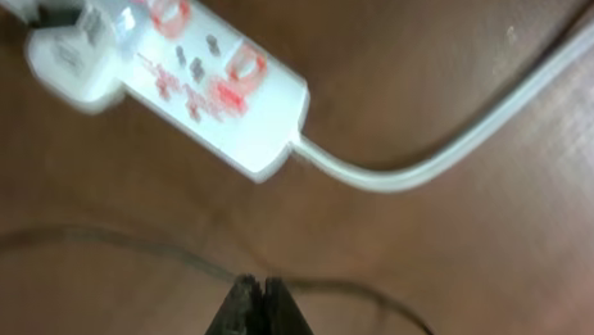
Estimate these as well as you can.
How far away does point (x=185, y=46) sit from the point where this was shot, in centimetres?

Roughly 23.4 cm

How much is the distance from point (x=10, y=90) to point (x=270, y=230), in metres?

Roughly 0.207 m

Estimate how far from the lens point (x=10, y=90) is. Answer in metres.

Roughly 0.271 m

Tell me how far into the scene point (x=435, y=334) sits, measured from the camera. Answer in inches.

Roughly 13.1 in

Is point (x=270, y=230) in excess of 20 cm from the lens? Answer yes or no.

Yes

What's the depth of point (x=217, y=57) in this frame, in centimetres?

Roughly 23.7 cm

